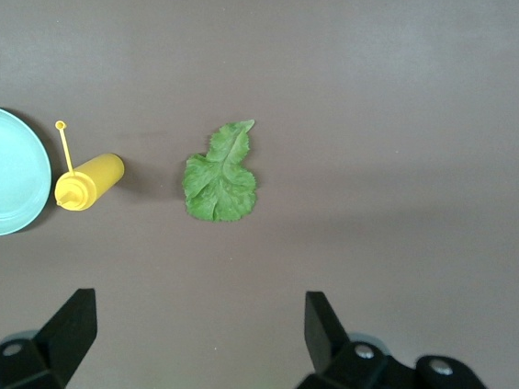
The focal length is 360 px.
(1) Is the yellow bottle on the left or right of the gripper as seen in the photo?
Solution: The answer is left.
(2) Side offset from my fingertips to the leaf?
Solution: Around 0.3 cm right.
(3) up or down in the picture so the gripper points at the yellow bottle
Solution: It's up.
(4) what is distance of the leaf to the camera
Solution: Approximately 54.9 cm.
